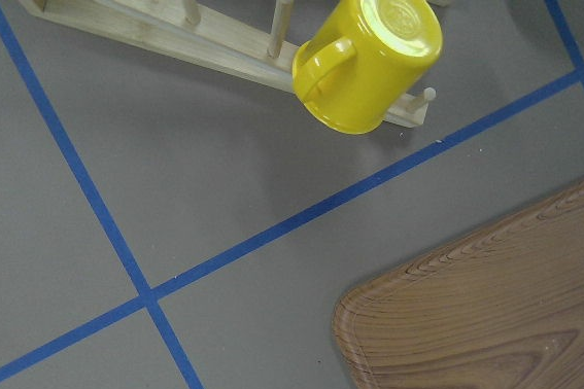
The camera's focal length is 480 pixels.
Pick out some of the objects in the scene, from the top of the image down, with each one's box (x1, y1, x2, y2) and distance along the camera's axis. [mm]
- yellow mug: [293, 0, 442, 134]; 269 mm
- wooden mug rack: [19, 0, 436, 128]; 308 mm

